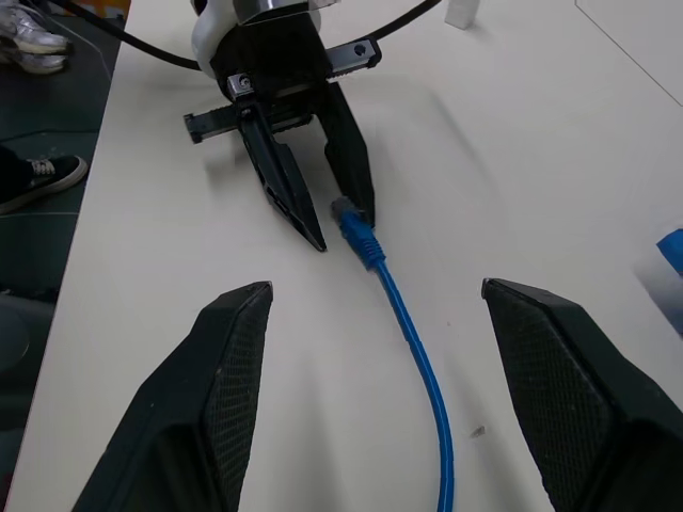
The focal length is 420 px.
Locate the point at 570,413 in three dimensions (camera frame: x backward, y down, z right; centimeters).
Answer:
(-6.7, 2.4, 3.7)

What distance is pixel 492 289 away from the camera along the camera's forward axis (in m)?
0.101

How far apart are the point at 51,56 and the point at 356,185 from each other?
1.532m

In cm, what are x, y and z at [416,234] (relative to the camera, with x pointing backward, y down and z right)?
(-21.8, -1.3, 4.1)

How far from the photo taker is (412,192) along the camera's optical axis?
0.233 m

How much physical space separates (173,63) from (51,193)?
102.8cm

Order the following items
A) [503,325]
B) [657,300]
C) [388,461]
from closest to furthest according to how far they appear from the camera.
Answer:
1. [503,325]
2. [388,461]
3. [657,300]

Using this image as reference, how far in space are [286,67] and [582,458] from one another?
184 millimetres

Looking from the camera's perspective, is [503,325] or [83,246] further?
[83,246]

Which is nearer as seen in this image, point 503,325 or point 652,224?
point 503,325

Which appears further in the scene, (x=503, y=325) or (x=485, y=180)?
(x=485, y=180)

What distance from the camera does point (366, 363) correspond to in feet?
0.592

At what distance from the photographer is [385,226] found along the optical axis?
0.218 m

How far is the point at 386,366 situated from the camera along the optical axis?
18.0cm

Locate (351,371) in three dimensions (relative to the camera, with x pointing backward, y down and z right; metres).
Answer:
(-0.178, 0.047, 0.006)

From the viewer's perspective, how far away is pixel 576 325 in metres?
0.072

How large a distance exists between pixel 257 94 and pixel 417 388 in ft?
0.484

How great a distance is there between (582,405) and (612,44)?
386 millimetres

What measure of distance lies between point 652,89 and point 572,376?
1.114 ft

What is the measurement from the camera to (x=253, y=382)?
0.273 ft

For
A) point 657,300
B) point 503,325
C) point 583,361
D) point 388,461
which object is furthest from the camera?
point 657,300

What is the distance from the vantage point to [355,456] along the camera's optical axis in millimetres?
161

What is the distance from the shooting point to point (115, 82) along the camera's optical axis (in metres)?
0.279
